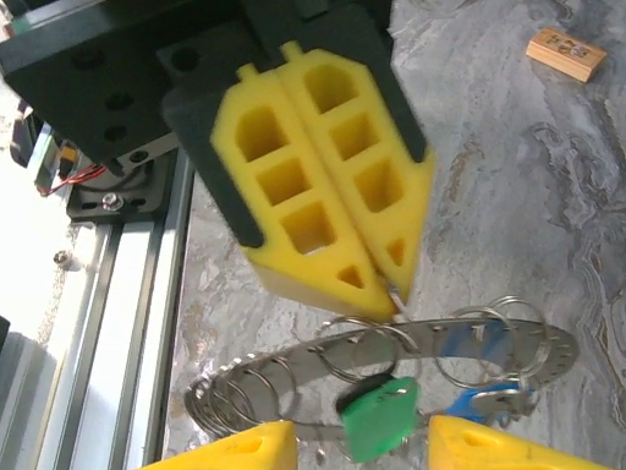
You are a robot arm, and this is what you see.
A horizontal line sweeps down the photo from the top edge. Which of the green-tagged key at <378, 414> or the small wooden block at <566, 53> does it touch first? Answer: The small wooden block
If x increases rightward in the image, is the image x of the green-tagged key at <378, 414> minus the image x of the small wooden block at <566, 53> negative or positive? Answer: Negative
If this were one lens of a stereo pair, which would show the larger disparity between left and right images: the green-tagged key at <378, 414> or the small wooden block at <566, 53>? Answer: The green-tagged key
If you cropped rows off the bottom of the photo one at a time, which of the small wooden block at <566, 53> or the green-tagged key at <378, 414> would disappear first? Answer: The green-tagged key
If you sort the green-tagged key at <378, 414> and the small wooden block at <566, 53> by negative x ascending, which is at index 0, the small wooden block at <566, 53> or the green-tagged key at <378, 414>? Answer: The small wooden block
